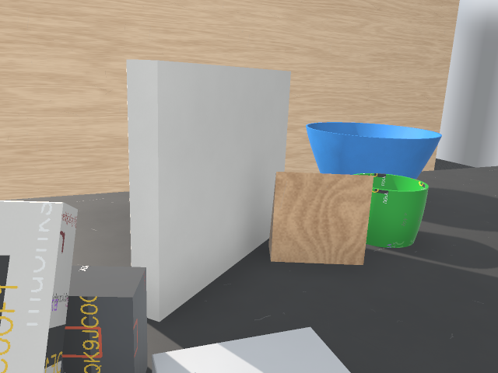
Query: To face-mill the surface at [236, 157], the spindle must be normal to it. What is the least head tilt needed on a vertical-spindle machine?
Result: ~90 degrees.
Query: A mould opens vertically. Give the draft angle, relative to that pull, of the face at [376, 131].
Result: ~18 degrees.
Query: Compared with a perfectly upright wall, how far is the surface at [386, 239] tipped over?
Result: ~10 degrees.
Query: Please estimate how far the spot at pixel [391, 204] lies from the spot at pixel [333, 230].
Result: ~2.9 in.
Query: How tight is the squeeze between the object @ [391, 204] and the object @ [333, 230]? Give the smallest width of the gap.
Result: ~0.8 in.
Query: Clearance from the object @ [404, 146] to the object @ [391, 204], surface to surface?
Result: ~1.7 in.
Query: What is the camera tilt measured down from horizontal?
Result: ~14 degrees.
